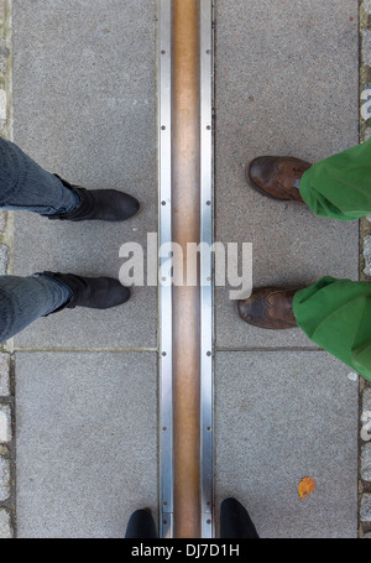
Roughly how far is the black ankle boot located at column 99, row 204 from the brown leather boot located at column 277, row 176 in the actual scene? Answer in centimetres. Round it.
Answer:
50
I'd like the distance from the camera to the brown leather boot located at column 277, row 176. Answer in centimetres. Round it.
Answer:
111
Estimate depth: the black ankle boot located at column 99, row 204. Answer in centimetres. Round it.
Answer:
109
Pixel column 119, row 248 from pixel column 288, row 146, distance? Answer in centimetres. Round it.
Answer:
58
